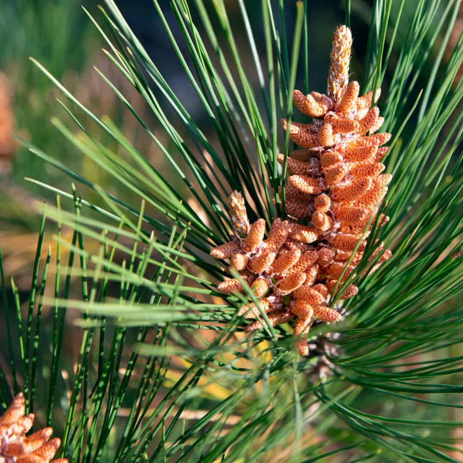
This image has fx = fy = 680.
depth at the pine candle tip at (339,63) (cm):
17.8
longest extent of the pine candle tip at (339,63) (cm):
2.1
